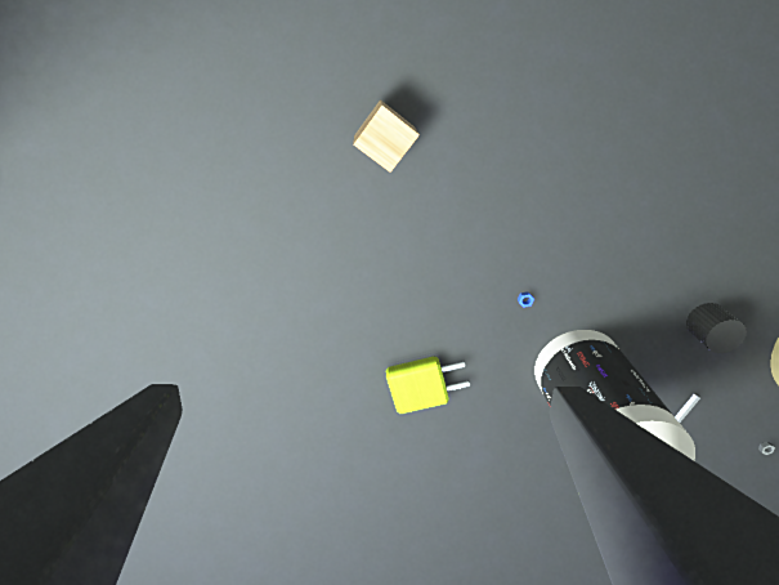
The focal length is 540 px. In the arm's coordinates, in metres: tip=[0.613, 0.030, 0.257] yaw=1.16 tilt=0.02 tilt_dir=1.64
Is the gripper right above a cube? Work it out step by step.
Cube: at (385, 135)
Going straight down, the gripper lands at: (360, 147)
Error right in the picture ≈ 0.015 m
Error up in the picture ≈ 0.013 m
Picture right, in the arm's axes = (cos(yaw), sin(yaw)) = (cos(1.16), sin(1.16)) = (0.399, 0.917)
Picture up, in the arm's axes = (-sin(yaw), cos(yaw)) = (-0.917, 0.399)
Move = error right × picture right + error up × picture up = 0.015 × (0.399, 0.917) + 0.013 × (-0.917, 0.399) = (-0.006, 0.019) m
Target = tip + move = (0.613, 0.030) + (-0.006, 0.019) = (0.607, 0.049) m
Length of the move = √((-0.006)² + 0.019²) = 0.01992 m
Lined up (within 0.02 m)? 0.01992 < 0.02, so yes
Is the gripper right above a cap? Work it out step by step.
Cap: at (716, 327)
Going straight down, the gripper lands at: (360, 147)
Error right in the picture ≈ 0.256 m
Error up in the picture ≈ -0.121 m
Picture right, in the arm's axes = (cos(yaw), sin(yaw)) = (cos(1.16), sin(1.16)) = (0.399, 0.917)
Picture up, in the arm's axes = (-sin(yaw), cos(yaw)) = (-0.917, 0.399)
Move = error right × picture right + error up × picture up = 0.256 × (0.399, 0.917) + (-0.121) × (-0.917, 0.399) = (0.213, 0.186) m
Target = tip + move = (0.613, 0.030) + (0.213, 0.186) = (0.826, 0.216) m
Length of the move = √(0.213² + 0.186²) = 0.283 m
Lined up (within 0.02 m)? 0.283 ≥ 0.02, so no
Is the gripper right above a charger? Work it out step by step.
Charger: at (420, 384)
Going straight down, the gripper lands at: (360, 147)
Error right in the picture ≈ 0.047 m
Error up in the picture ≈ -0.178 m
Picture right, in the arm's axes = (cos(yaw), sin(yaw)) = (cos(1.16), sin(1.16)) = (0.399, 0.917)
Picture up, in the arm's axes = (-sin(yaw), cos(yaw)) = (-0.917, 0.399)
Move = error right × picture right + error up × picture up = 0.047 × (0.399, 0.917) + (-0.178) × (-0.917, 0.399) = (0.182, -0.028) m
Target = tip + move = (0.613, 0.030) + (0.182, -0.028) = (0.795, 0.002) m
Length of the move = √(0.182² + (-0.028)²) = 0.184 m
Lined up (within 0.02 m)? 0.184 ≥ 0.02, so no
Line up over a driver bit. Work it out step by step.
Driver bit: at (686, 406)
Going straight down, the gripper lands at: (360, 147)
Error right in the picture ≈ 0.271 m
Error up in the picture ≈ -0.208 m
Picture right, in the arm's axes = (cos(yaw), sin(yaw)) = (cos(1.16), sin(1.16)) = (0.399, 0.917)
Picture up, in the arm's axes = (-sin(yaw), cos(yaw)) = (-0.917, 0.399)
Move = error right × picture right + error up × picture up = 0.271 × (0.399, 0.917) + (-0.208) × (-0.917, 0.399) = (0.299, 0.166) m
Target = tip + move = (0.613, 0.030) + (0.299, 0.166) = (0.912, 0.196) m
Length of the move = √(0.299² + 0.166²) = 0.342 m
Lined up to begin with (within 0.02 m)? 0.342 ≥ 0.02, so no
